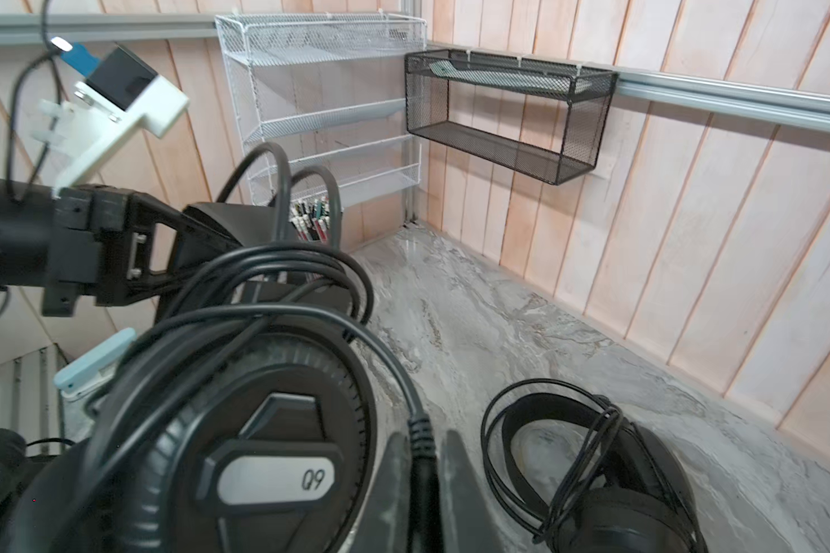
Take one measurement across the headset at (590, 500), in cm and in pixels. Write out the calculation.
Actual size ≈ 14.5 cm
Edge pixels: (552, 552), (645, 428)
Apparent size = √((645 - 552)² + (552 - 428)²) = 155 px
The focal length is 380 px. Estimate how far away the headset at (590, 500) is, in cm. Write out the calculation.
Depth = focal length · actual size / apparent size = 380 · 14.5 / 155 = 35.5 cm
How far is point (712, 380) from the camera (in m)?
0.57
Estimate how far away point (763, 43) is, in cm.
43.6
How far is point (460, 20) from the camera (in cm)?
74.0
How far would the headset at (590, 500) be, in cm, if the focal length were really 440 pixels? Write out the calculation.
Depth = focal length · actual size / apparent size = 440 · 14.5 / 155 = 41.2 cm
